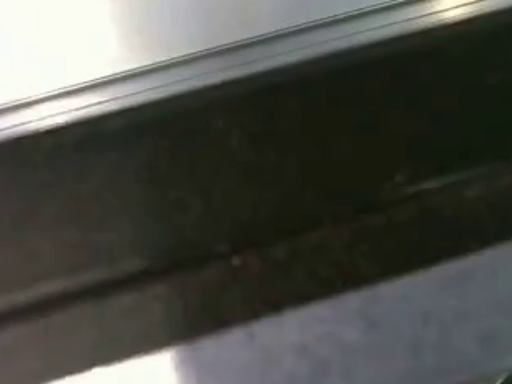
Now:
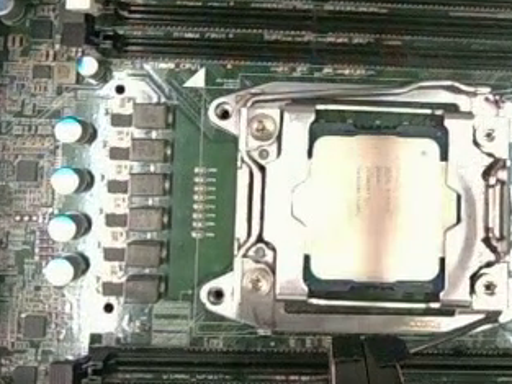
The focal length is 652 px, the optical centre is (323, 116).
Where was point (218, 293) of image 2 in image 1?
out of view
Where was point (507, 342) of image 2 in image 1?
out of view
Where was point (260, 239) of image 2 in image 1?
out of view
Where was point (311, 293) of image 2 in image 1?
out of view
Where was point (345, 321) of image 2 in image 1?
out of view
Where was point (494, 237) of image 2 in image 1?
out of view
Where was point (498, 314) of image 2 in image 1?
out of view
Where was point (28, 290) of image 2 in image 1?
out of view
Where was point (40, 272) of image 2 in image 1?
out of view
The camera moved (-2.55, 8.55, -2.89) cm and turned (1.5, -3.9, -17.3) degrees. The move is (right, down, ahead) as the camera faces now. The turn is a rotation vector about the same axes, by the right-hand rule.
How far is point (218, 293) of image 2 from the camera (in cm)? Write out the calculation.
Same point in image 1: out of view, so can't triangulate
Depth by eye ≈ 19.7 cm
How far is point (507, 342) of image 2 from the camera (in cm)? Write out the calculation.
Same point in image 1: out of view, so can't triangulate
Depth by eye ≈ 20.0 cm
